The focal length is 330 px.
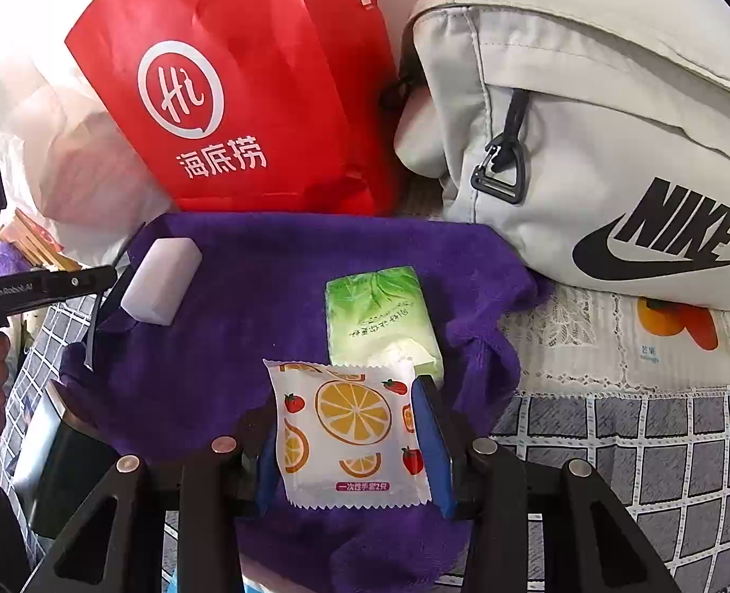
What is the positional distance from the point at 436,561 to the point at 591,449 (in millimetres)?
101

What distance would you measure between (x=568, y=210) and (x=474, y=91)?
0.08 meters

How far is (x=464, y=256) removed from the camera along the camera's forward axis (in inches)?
7.20

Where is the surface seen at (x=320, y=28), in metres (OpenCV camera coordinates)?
(-0.022, -0.143, 0.131)

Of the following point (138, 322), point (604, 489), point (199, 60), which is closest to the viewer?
point (604, 489)

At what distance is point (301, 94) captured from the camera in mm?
163

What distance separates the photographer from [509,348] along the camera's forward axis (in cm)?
14.7

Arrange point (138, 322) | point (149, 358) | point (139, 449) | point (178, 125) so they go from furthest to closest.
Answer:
point (138, 322)
point (149, 358)
point (178, 125)
point (139, 449)

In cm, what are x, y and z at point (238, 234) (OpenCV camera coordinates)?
(-10.9, -5.3, 26.6)

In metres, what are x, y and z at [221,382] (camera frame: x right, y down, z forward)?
(-0.098, 0.059, 0.206)

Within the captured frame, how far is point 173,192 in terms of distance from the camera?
28.0 centimetres

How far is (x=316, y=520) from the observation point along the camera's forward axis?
14.3cm

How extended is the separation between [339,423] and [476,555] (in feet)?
0.20

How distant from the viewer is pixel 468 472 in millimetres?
68

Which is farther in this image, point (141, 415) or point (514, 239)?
point (141, 415)

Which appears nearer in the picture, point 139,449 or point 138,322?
point 139,449

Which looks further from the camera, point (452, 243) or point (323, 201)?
point (323, 201)

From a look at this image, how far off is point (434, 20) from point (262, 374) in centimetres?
23.5

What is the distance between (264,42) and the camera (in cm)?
13.5

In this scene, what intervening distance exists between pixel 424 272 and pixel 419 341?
0.05 meters

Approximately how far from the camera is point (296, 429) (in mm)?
93

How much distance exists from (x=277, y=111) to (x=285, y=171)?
0.158 feet

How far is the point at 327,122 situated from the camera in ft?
0.58
